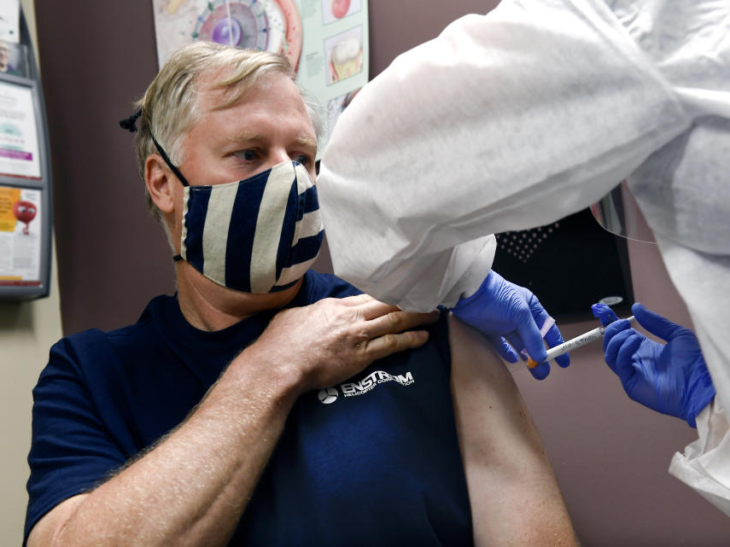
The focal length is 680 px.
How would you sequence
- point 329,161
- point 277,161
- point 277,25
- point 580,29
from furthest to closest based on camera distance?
1. point 277,25
2. point 277,161
3. point 329,161
4. point 580,29

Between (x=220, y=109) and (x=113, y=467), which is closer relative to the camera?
(x=113, y=467)

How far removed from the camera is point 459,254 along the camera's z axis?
39.9 inches

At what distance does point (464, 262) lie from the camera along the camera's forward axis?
3.40 feet

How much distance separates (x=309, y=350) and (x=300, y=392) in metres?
0.08

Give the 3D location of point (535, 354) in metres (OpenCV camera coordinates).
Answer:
(0.31, 0.15, 1.23)

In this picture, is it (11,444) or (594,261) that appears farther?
(11,444)

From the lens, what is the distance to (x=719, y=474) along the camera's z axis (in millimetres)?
831

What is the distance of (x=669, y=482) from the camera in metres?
1.54

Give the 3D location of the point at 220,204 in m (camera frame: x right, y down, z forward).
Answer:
(-0.29, -0.14, 1.38)

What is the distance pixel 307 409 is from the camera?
1272mm

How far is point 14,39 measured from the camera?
222cm

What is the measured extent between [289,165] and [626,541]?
1.14 meters

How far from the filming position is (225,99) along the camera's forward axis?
1434mm

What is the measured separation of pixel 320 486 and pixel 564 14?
0.84 m

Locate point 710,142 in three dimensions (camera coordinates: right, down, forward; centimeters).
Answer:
(35, -13, 68)

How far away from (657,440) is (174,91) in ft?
4.40

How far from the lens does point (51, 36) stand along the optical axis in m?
2.46

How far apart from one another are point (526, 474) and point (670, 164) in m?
0.69

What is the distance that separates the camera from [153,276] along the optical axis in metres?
2.24

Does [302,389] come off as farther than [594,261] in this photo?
No

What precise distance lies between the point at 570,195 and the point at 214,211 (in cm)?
81

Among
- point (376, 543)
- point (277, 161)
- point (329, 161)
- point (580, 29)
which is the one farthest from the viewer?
point (277, 161)
